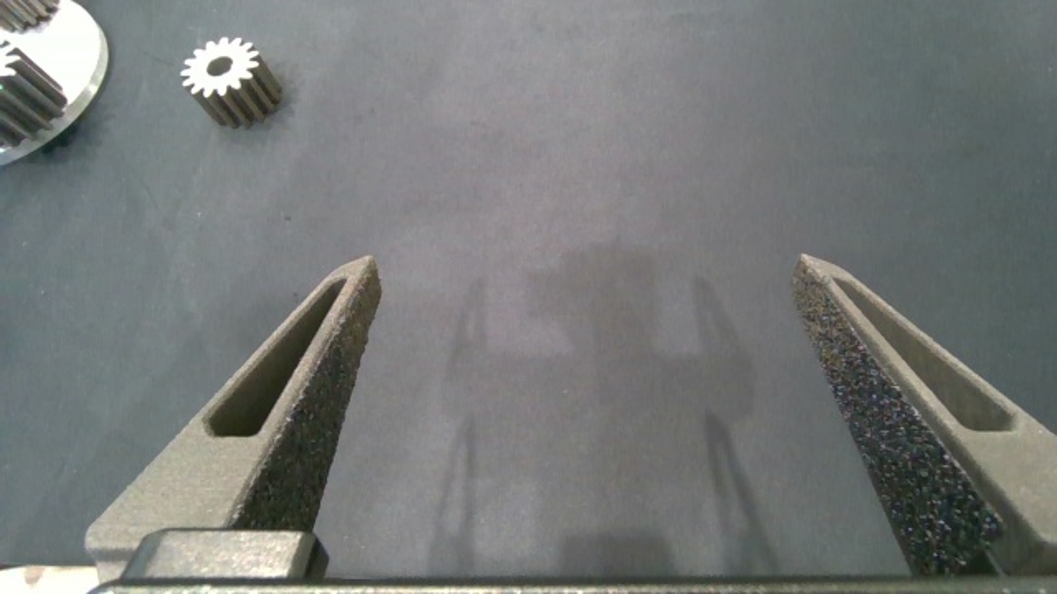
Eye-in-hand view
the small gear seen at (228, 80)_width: 3.9 cm.
